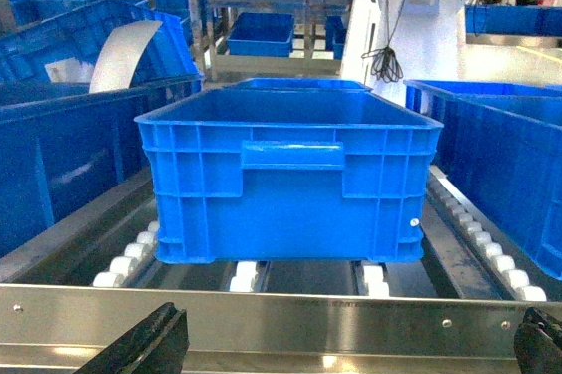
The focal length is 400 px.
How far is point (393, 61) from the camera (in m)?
1.51
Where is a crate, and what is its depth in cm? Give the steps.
Location: (291, 175)
Opposite edges: (151, 172), (429, 170)
Apparent size = sqrt((429 - 151)^2 + (172 - 170)^2) = 278 px
Physical size ≈ 29.3 cm
Distance from the camera = focal length * physical size / apparent size = 400 * 29.3 / 278 = 42.2 cm
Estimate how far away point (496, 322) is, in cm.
38.3
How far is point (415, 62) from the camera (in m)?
1.53
